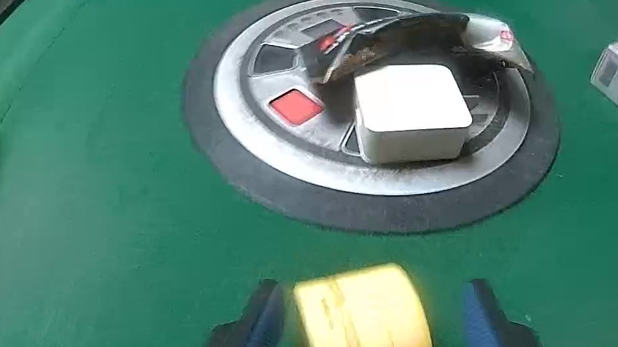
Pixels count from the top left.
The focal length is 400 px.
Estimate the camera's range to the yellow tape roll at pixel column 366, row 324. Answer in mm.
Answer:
~114 mm.
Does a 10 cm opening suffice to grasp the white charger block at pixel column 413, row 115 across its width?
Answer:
Yes.
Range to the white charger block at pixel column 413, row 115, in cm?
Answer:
~17.7 cm.
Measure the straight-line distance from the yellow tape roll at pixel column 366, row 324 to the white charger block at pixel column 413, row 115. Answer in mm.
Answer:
~98 mm.
